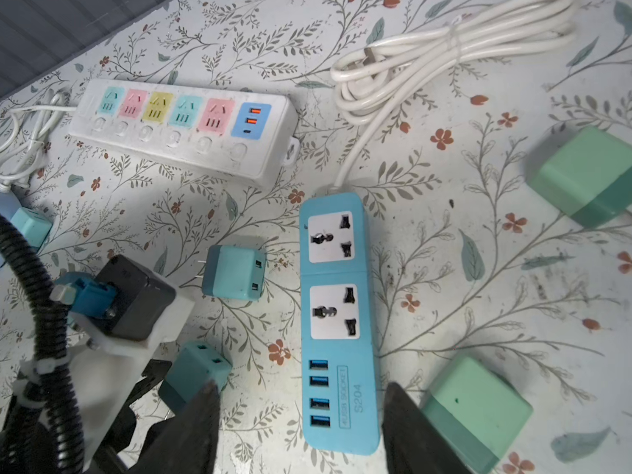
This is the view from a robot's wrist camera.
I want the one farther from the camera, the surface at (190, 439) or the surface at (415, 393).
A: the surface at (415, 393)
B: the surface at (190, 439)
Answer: A
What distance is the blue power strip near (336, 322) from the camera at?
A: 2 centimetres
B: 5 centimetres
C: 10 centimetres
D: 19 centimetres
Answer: D
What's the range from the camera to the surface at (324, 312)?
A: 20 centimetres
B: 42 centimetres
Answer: A
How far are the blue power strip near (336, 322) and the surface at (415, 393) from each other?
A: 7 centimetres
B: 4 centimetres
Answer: A
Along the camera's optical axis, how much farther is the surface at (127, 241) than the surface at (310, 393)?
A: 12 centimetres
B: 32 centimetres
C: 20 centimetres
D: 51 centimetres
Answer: A
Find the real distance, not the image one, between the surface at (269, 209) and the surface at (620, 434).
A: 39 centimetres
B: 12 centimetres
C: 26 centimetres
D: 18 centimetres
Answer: C
